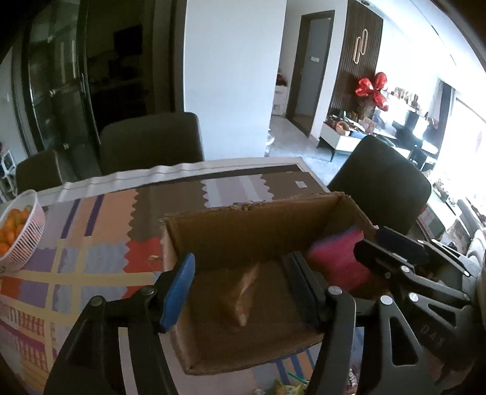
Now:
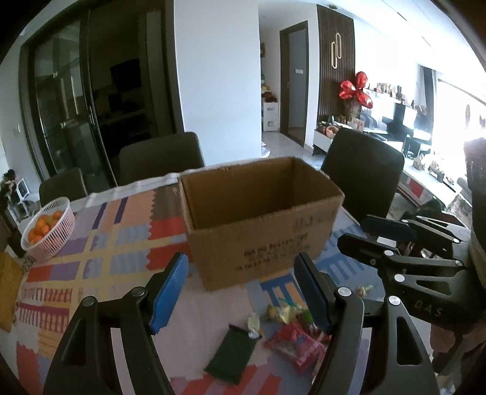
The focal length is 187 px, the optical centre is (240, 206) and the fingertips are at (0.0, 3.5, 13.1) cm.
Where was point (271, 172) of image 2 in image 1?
[302, 213]
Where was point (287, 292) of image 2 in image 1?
[298, 365]
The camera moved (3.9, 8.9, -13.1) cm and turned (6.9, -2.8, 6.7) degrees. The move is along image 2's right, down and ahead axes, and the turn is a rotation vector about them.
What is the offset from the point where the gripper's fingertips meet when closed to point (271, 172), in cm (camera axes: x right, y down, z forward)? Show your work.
Same point in image 1: (302, 213)
Lens distortion: small
With the camera's turn undone = (302, 213) rotated by (-6.9, 2.8, -6.7) degrees = (315, 228)
Disparity in y = 228 - 172 = 56 px
Pixels from centre = 228 - 206 = 22 px
Depth = (focal length · move down - pixels from centre · move ahead) / disparity = (187 · 8.9 - 22 · (-13.1)) / 56 = (1664.3 - (-288.2)) / 56 = 1952.5 / 56 = 34.9 cm
Right of the camera ≈ 5.9 cm
Down from the camera ≈ -6.4 cm
From the fingertips = (right, down, depth) - fingertips = (5.9, -6.4, 34.9) - (0.0, 3.5, 13.1) = (5.9, -9.9, 21.8) cm
Between the fingers? no
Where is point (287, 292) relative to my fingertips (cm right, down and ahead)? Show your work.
Same point in image 1: (298, 365)
Lens distortion: too large to triangulate
Depth by eye ≈ 28.5 cm
Right of the camera ≈ 7.8 cm
Down from the camera ≈ 14.4 cm
From the fingertips = (right, down, depth) - fingertips = (7.8, 14.4, 28.5) - (0.0, 3.5, 13.1) = (7.8, 10.9, 15.4) cm
Between the fingers? no
